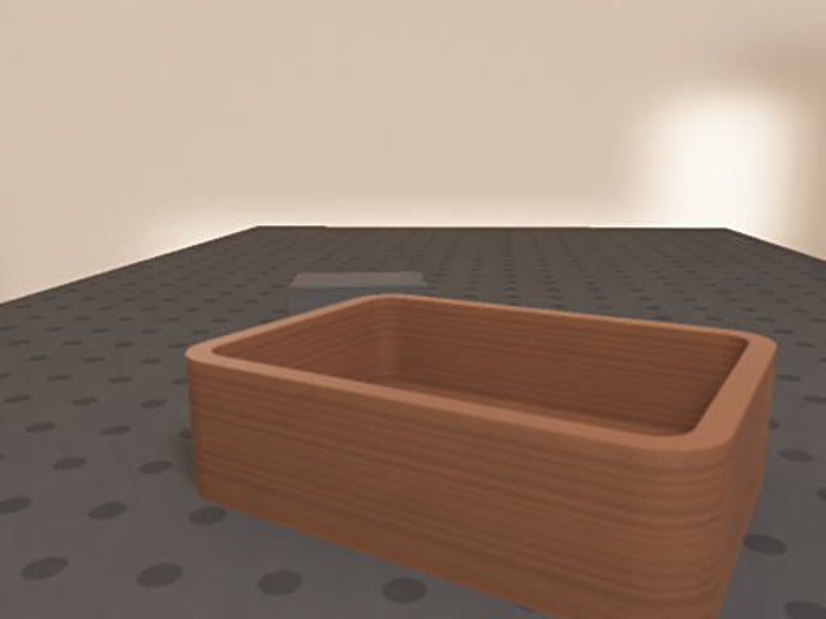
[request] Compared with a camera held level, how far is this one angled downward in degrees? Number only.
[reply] 12
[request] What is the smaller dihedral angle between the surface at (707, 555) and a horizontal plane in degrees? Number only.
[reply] 90
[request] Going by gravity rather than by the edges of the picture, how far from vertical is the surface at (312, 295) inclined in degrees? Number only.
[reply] 2
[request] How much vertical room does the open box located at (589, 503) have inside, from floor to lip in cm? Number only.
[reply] 4
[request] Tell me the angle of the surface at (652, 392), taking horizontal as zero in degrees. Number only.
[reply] 90
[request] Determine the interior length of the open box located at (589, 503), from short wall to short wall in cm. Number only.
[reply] 14
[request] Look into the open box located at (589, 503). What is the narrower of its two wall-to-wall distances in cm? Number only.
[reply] 10
